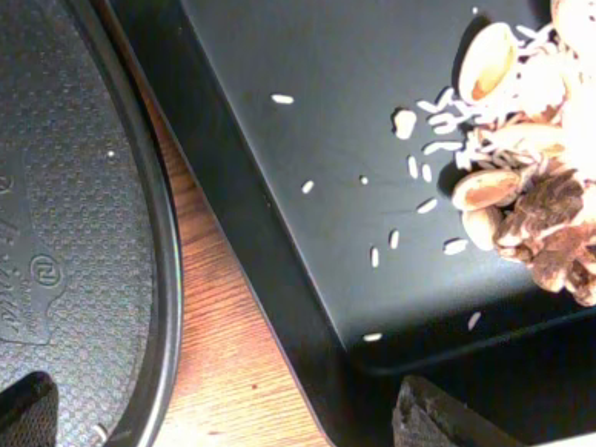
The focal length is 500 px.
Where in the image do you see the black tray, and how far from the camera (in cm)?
[320,125], 16.8 cm

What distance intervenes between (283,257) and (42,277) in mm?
98

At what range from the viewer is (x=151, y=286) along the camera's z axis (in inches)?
7.25

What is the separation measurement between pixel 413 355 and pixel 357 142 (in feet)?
0.277

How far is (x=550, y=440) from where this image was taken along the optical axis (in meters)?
0.156

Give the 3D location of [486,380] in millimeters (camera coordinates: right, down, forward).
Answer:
(63, 53, 181)

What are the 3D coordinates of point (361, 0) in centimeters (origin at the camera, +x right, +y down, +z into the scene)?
(1.9, -6.8, 15.5)

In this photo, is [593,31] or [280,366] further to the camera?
[280,366]

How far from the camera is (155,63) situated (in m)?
0.146

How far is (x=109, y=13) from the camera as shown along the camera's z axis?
150mm

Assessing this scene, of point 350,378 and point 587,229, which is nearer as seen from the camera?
point 587,229

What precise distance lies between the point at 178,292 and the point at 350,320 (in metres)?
0.065

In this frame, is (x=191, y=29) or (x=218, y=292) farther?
(x=218, y=292)

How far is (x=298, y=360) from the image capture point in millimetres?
157

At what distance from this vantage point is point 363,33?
0.158 metres

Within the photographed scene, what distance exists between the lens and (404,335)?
193 mm

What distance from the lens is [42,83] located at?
16.2cm

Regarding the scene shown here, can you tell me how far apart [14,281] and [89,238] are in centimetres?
4.1
